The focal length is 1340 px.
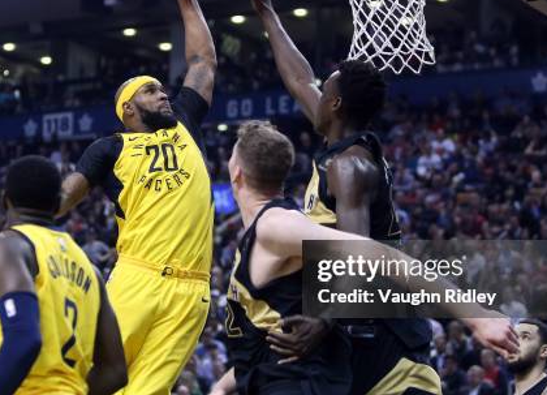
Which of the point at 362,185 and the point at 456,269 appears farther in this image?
the point at 456,269

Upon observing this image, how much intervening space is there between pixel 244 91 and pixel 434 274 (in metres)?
21.4

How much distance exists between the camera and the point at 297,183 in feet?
70.5

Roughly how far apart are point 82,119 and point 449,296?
76.4 ft

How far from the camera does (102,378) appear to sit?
195 inches

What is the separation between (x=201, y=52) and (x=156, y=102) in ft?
1.78

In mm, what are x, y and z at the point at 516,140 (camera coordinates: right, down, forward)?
(3797, -897, 21031)

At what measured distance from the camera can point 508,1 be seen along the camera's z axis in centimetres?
2639

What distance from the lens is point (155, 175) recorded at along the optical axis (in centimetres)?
661

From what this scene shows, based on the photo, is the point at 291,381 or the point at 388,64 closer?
the point at 291,381

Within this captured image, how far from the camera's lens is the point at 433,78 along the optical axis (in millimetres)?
23958

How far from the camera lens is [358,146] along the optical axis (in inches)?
213

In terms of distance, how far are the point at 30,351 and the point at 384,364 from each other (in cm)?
165

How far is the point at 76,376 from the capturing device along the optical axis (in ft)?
15.6

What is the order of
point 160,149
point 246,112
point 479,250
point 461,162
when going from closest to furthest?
point 160,149
point 479,250
point 461,162
point 246,112

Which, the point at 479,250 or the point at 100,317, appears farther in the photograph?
the point at 479,250

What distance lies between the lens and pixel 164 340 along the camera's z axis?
6365mm

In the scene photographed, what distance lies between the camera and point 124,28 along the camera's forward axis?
101 feet

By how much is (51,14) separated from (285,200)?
2621cm

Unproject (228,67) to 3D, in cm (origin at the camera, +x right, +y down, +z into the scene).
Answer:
(-95, -276, 2830)

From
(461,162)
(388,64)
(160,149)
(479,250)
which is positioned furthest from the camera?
(461,162)

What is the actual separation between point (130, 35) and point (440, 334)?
18.6 meters

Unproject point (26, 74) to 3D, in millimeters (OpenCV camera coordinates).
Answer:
(-6442, -3196, 34685)
